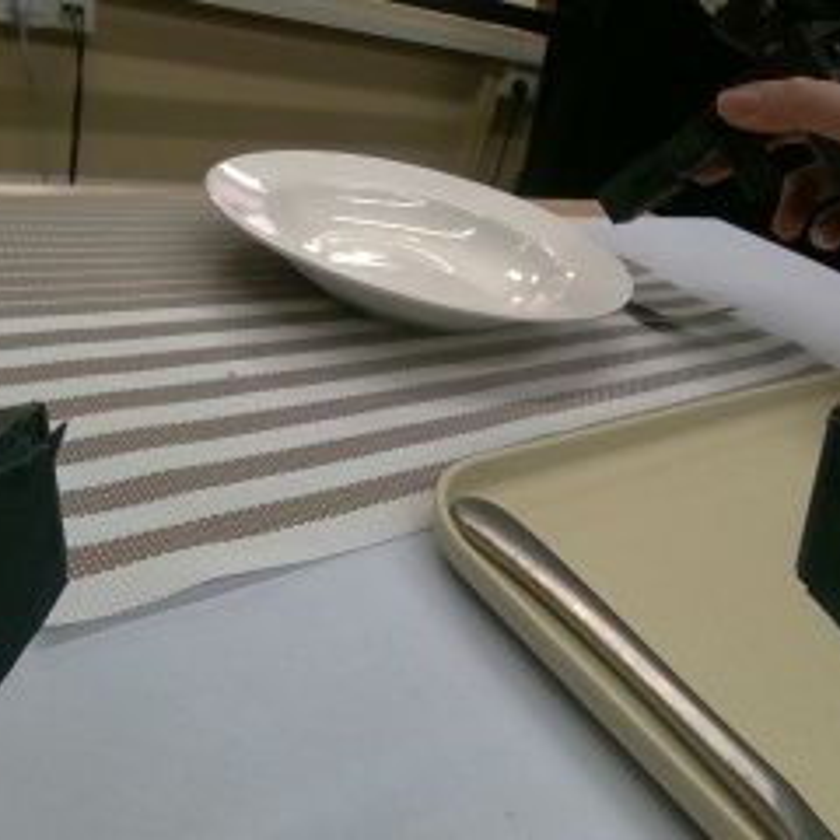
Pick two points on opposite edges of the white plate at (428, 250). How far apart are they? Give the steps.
Actual span ≈ 19.7 cm
Edges: (211, 194), (628, 298)
Span in the image = √((628 − 211)² + (298 − 194)²) = 430 px
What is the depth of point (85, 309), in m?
0.30
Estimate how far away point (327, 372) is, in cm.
29.8
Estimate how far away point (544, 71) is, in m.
1.65
